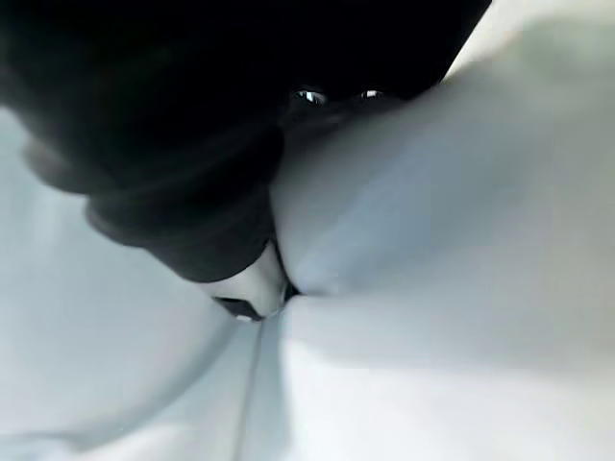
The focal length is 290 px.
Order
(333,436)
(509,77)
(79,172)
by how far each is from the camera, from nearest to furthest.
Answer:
(79,172)
(333,436)
(509,77)

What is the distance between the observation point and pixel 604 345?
0.232 feet

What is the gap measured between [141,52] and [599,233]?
0.117 meters

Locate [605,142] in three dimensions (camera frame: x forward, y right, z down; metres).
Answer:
(0.089, 0.096, -0.031)

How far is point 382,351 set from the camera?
91 millimetres

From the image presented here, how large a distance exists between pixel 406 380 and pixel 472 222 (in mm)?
54

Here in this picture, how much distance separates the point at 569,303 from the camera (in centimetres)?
7.7

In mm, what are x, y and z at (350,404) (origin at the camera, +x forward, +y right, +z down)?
(87, 15, 49)

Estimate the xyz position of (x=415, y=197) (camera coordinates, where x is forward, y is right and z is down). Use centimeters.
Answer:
(10.2, 4.1, -1.6)

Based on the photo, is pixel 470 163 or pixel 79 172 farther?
pixel 470 163

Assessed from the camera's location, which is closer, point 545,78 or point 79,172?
point 79,172

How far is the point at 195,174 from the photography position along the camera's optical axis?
2.62 inches

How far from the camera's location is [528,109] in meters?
0.106

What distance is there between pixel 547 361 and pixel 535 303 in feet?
0.050

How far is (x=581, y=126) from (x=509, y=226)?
45 mm

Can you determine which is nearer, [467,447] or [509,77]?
[467,447]

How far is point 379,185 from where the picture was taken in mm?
106

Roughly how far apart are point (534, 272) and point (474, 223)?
0.070ft

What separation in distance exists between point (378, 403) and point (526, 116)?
0.367ft

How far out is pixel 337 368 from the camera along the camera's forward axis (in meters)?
0.093

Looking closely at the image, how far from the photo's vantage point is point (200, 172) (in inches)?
2.62

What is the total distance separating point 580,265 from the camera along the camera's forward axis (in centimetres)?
7.9

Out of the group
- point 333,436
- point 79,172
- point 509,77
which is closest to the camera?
point 79,172
